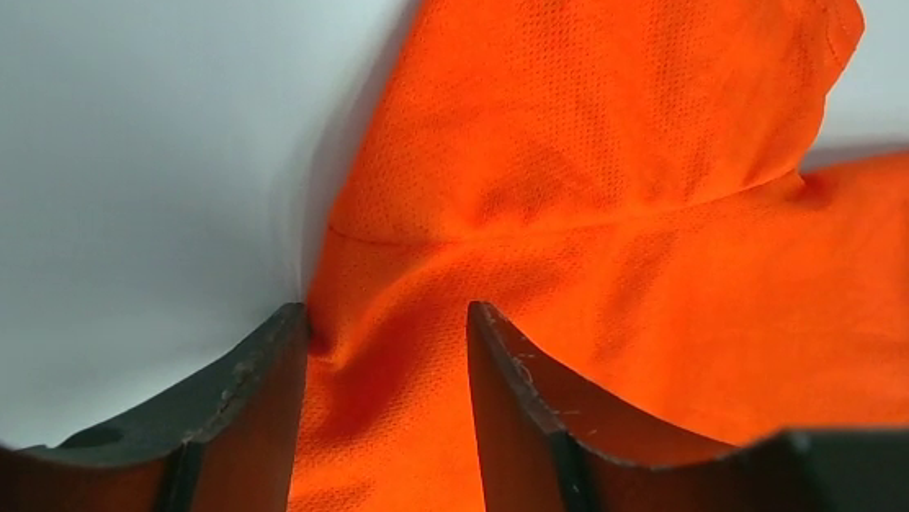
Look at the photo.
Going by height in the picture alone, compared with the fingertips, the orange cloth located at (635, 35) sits higher.
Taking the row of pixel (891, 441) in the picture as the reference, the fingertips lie above it.
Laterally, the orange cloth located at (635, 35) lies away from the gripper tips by 6.5cm right.
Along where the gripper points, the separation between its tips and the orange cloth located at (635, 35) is 6.4cm.
